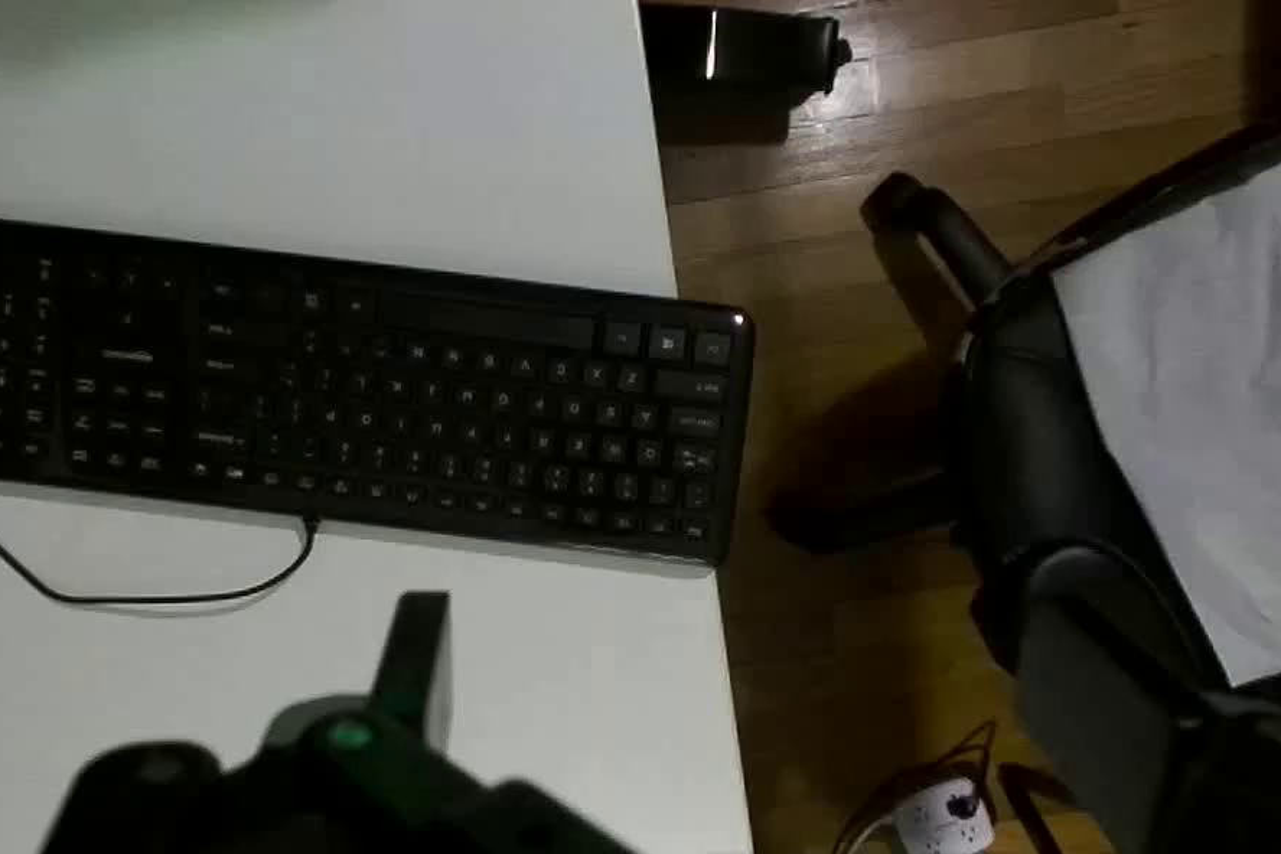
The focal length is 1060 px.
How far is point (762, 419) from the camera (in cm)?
126.1
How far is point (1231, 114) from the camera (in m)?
1.193
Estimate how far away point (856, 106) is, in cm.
121.5
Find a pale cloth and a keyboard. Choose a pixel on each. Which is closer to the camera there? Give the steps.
Pale cloth: at (1258, 390), depth ≈ 77.1 cm
Keyboard: at (292, 381), depth ≈ 54.9 cm
Compare the depths: 54.9 < 77.1
Answer: keyboard
